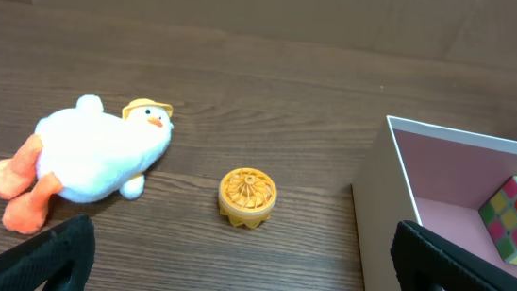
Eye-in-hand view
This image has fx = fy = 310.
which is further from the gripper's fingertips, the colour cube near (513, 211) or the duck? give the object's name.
The colour cube.
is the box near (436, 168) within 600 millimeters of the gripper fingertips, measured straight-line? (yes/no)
Yes.
